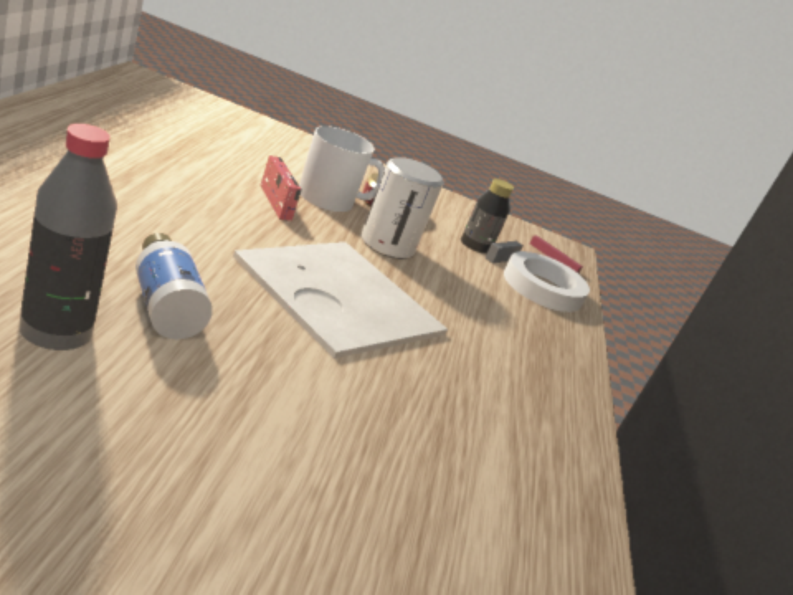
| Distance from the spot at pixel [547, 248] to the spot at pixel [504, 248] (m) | 0.125 |
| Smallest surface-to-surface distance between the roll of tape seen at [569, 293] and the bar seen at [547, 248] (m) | 0.049 |
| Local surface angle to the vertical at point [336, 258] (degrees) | 90 |
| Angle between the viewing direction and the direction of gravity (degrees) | 63 |
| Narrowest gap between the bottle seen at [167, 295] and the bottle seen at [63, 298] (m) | 0.044 |
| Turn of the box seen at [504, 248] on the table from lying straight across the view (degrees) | 44 |
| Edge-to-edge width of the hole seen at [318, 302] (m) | 0.055 |
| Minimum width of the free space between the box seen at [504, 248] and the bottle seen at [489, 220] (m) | 0.010 |
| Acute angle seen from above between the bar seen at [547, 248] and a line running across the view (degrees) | 47 |
